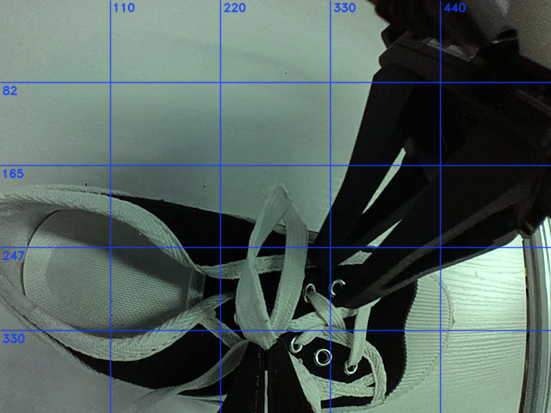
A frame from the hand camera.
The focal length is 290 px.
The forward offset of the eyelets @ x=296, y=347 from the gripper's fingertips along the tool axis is 0.015 m.
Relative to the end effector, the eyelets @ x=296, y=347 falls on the right.
